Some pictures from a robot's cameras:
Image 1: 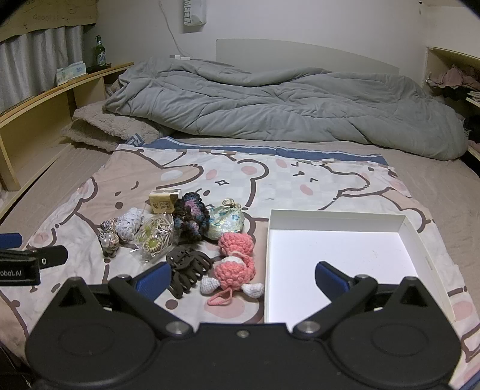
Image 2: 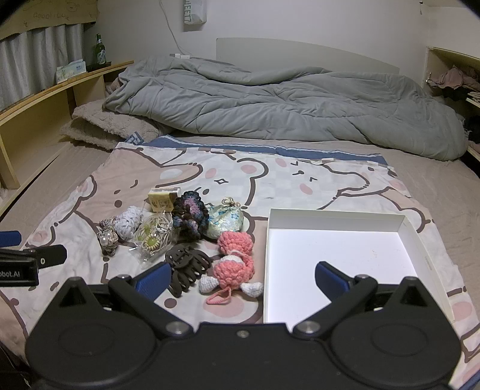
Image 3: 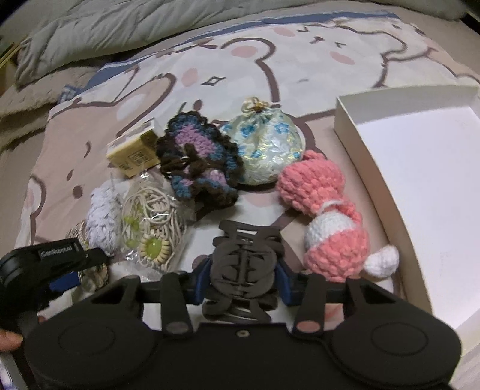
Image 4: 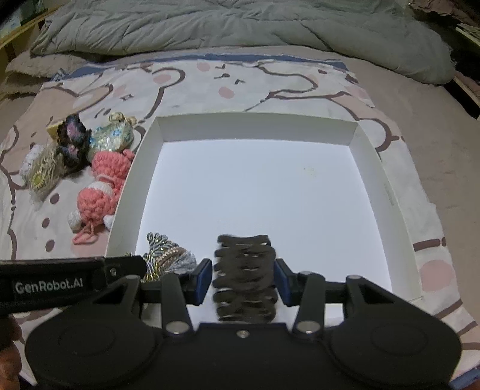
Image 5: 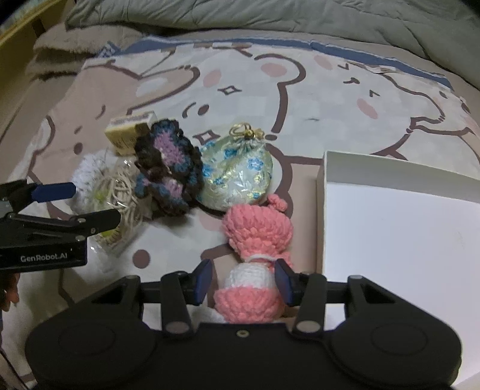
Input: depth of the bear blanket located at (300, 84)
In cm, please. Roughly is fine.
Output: 31 cm.
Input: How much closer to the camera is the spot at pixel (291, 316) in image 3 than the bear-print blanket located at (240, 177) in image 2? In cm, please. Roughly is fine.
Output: 43 cm.
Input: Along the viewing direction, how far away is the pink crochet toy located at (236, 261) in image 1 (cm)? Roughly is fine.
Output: 34 cm.
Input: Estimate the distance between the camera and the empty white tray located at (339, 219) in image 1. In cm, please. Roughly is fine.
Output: 43 cm.
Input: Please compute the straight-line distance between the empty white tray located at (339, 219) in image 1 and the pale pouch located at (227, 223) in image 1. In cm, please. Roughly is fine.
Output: 23 cm.
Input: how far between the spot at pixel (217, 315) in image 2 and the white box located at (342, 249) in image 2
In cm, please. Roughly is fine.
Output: 26 cm.
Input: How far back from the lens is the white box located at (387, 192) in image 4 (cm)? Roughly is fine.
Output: 24 cm.
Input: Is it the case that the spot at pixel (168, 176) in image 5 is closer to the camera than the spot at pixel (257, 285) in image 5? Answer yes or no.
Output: No.
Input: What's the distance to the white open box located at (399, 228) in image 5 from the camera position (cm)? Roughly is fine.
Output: 21 cm.
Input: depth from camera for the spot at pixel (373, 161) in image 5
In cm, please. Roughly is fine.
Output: 20 cm.
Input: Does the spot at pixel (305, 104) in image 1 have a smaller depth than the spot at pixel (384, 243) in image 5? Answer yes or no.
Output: No.
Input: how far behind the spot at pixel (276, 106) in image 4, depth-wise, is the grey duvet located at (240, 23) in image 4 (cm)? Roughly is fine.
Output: 16 cm.
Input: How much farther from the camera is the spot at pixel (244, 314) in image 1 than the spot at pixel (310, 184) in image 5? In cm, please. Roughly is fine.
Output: 7 cm.
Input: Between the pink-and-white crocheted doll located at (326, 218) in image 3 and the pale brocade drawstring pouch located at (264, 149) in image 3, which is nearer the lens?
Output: The pink-and-white crocheted doll.
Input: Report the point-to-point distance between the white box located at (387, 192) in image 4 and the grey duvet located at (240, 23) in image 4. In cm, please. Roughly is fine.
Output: 69 cm.
